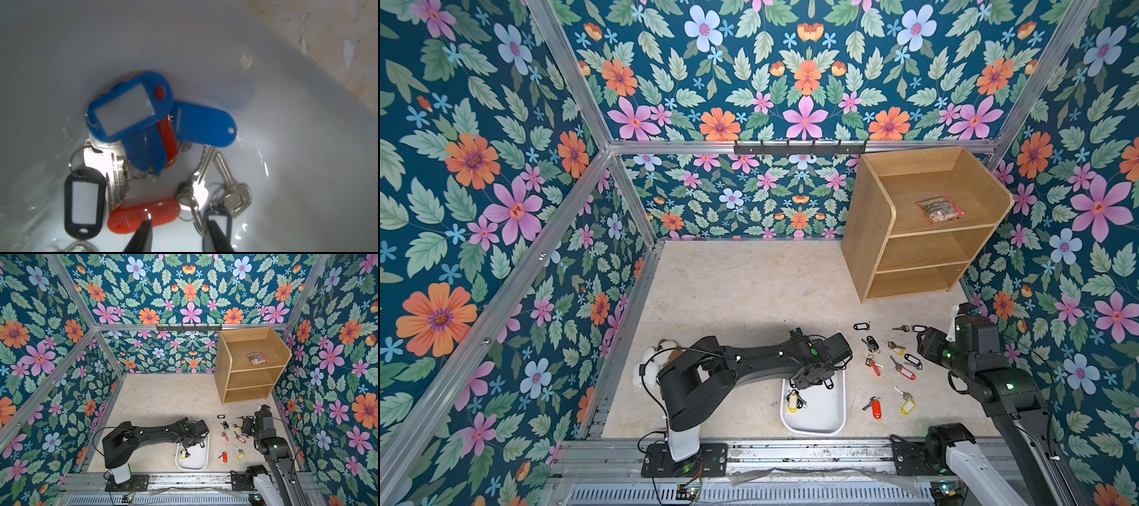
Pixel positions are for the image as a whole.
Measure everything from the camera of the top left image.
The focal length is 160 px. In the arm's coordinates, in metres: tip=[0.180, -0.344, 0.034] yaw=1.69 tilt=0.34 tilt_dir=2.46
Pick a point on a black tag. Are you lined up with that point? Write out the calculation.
Black tag: pixel (84, 202)
Where the gripper would land: (177, 208)
Offset right in the image ≈ -0.058 m
Offset up in the image ≈ 0.014 m
Image right, in the arm's axes = (cos(yaw), sin(yaw)) = (cos(1.69), sin(1.69)) = (-0.119, 0.993)
Image up, in the arm's axes = (-sin(yaw), cos(yaw)) = (-0.993, -0.119)
Move = offset right · image right + offset up · image up = -0.058 · (-0.119, 0.993) + 0.014 · (-0.993, -0.119) = (-0.007, -0.059) m
Goal = tip + move = (0.180, -0.344) + (-0.007, -0.059) = (0.173, -0.403) m
Distance to move = √((-0.007)² + (-0.059)²) = 0.059 m
Lined up (within 0.02 m)? 0.059 ≥ 0.02, so no
